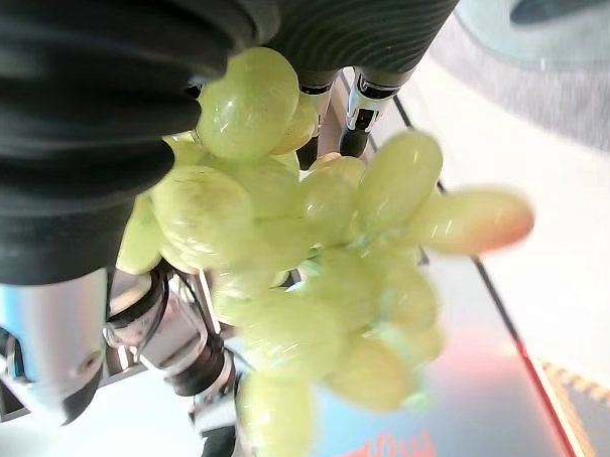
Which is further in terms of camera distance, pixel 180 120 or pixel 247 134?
pixel 247 134

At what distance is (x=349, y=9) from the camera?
0.08 metres

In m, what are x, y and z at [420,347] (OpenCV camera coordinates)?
(0.037, 0.039, 0.104)

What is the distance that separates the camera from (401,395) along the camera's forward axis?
0.338 ft

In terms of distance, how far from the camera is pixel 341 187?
10.2cm

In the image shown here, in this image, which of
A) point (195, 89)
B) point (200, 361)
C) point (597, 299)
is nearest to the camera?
point (195, 89)

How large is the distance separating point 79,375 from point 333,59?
0.377 ft

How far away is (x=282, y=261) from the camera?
9.5 centimetres

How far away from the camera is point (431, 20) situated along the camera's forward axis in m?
0.09

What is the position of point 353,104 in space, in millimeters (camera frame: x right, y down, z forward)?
(19, -49, 130)

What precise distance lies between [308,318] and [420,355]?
0.134 feet

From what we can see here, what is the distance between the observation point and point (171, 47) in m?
0.05

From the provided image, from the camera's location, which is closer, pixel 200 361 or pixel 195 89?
pixel 195 89

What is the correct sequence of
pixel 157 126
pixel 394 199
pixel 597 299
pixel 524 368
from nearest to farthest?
pixel 157 126 → pixel 394 199 → pixel 597 299 → pixel 524 368

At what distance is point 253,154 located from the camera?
9.2cm

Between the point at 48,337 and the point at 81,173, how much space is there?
0.128 feet

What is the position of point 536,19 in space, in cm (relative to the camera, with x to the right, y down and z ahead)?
(38.2, -34.5, 56.3)

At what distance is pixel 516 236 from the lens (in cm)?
10.1

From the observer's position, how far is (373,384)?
0.10m

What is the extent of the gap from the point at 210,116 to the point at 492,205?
3.25 inches

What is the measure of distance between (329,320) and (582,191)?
121.2 cm

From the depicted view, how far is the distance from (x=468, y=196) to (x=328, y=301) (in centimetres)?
5.3

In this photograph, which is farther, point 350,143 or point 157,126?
point 350,143
